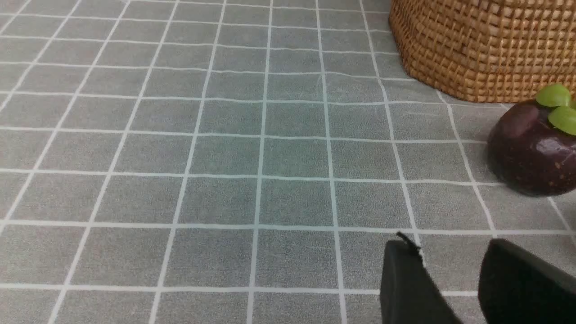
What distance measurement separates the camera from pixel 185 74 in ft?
1.110

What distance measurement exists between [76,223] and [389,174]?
7.68 inches

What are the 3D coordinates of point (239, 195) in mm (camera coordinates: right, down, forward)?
(-32, 18, 254)

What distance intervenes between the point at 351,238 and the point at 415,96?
15.5 centimetres

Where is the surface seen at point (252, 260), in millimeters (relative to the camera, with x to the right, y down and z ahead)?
(-21, 51, 224)

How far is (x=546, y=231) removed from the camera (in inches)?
9.75

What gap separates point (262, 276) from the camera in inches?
8.57

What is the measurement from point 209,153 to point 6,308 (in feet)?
0.457

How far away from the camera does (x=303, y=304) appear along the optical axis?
208mm

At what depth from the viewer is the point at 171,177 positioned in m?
0.261

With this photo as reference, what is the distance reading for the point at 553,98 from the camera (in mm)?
241

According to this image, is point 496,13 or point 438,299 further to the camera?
point 496,13

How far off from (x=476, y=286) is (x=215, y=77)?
0.244 meters

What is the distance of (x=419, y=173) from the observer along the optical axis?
27.5cm

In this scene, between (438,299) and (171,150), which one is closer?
(438,299)

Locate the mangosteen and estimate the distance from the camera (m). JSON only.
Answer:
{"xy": [531, 149], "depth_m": 0.237}

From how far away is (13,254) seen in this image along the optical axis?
0.717 ft
